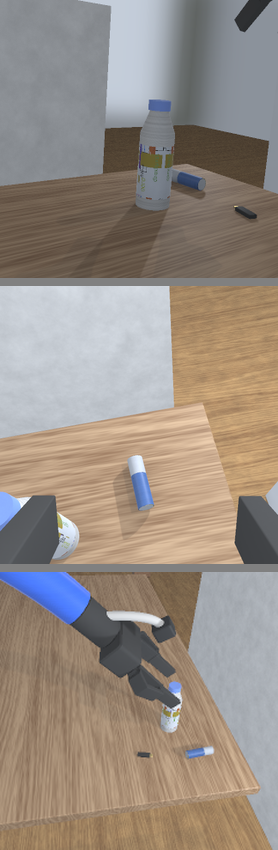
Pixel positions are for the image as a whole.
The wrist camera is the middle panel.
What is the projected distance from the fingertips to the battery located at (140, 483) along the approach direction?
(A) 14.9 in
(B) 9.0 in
(B)
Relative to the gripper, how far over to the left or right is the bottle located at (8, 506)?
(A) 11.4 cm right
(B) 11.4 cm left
(B)
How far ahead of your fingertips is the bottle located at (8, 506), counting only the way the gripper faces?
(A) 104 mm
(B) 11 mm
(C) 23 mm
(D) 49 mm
(A)
